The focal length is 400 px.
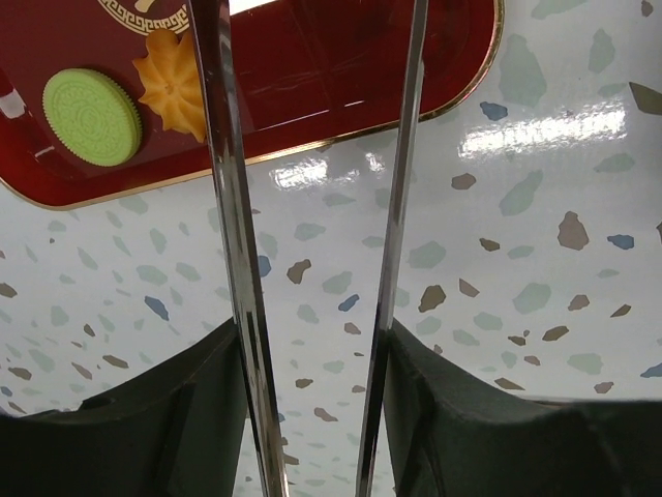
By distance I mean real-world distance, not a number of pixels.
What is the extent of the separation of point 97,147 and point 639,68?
0.23 metres

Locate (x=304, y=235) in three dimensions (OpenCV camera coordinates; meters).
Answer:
(-0.017, -0.008, 0.210)

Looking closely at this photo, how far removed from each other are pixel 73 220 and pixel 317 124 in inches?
6.57

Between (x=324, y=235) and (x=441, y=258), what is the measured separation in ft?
0.20

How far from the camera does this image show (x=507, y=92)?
0.15 m

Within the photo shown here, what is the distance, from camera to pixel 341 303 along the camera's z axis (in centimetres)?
23.1

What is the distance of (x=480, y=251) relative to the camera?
195 millimetres

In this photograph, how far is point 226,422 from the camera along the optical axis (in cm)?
10.2

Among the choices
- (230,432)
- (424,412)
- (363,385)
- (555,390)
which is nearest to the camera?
(424,412)

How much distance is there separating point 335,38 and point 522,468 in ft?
0.51

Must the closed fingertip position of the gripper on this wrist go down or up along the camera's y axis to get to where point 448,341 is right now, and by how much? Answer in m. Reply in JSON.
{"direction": "down", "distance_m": 0.027}

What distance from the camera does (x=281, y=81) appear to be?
167mm

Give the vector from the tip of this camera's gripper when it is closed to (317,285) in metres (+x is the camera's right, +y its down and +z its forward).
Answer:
(-0.003, -0.006, 0.079)

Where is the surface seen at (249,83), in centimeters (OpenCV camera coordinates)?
(-3.7, -7.1, 17.0)

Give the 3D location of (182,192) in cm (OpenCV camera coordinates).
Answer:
(-8.1, -3.1, 21.0)

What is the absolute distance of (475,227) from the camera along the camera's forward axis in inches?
7.41

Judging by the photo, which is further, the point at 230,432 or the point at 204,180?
the point at 204,180

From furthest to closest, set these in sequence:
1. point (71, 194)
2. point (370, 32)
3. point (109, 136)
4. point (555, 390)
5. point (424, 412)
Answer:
point (555, 390) → point (71, 194) → point (109, 136) → point (370, 32) → point (424, 412)

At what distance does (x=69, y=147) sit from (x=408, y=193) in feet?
0.54

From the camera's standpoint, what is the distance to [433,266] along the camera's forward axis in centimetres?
20.5

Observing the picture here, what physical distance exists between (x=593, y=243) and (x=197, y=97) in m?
0.18

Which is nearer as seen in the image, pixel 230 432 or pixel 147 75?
pixel 230 432

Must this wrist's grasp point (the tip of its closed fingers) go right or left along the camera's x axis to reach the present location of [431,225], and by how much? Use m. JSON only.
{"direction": "right", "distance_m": 0.053}

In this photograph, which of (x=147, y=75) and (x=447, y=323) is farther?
(x=447, y=323)

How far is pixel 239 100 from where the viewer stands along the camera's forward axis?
0.573 ft

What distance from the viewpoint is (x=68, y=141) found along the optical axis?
192 millimetres

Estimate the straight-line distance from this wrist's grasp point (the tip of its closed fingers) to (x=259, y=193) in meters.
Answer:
0.08
